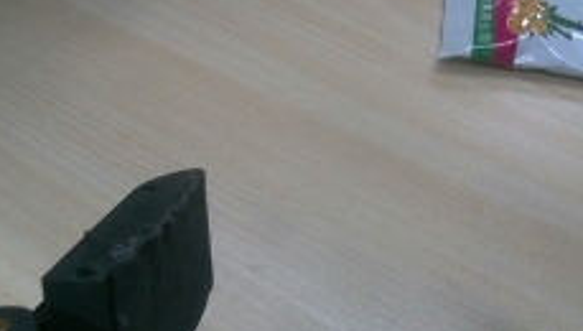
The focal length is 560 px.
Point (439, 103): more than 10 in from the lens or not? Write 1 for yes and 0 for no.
0

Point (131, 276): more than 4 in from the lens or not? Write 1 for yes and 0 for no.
0

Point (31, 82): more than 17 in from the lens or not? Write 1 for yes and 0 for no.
0

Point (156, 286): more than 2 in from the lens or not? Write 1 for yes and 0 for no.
1

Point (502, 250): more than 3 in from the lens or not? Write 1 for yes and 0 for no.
1

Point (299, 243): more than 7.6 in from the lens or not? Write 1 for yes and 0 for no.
0

